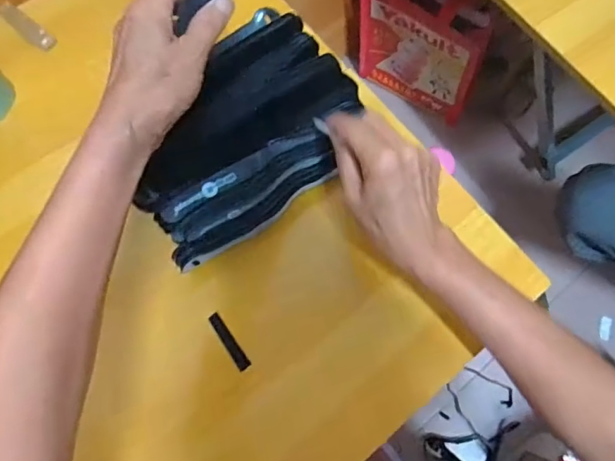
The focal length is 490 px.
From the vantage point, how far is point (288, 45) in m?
0.429

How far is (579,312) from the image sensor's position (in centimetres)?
89.3

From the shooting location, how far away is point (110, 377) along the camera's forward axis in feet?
1.426

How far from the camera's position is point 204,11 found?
12.44 inches

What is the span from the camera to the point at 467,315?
0.349 metres

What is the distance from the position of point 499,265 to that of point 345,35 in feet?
2.424

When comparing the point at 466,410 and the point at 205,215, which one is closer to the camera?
the point at 205,215

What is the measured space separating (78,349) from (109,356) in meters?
0.190

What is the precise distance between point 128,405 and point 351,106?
0.312 metres

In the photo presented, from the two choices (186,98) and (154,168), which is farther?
(154,168)

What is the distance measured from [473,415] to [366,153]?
0.688m

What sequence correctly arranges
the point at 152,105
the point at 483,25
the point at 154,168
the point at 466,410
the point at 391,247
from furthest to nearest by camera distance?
the point at 466,410, the point at 483,25, the point at 154,168, the point at 391,247, the point at 152,105

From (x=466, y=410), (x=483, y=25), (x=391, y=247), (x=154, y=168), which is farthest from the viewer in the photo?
(x=466, y=410)

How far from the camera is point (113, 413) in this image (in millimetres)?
431

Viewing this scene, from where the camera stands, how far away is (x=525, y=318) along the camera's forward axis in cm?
33.8

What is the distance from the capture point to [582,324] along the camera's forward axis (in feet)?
2.911

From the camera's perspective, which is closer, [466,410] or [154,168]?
[154,168]

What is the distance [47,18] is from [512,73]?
83.4 cm

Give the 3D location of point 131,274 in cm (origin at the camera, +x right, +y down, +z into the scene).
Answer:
(-14.6, 3.4, 44.3)

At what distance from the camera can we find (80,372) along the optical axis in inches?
10.21

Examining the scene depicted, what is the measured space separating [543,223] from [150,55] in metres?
0.920

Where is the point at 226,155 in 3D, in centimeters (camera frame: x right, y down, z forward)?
(-6.8, -6.8, 43.5)

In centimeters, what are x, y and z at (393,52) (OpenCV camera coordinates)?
(18.1, -37.1, 96.1)
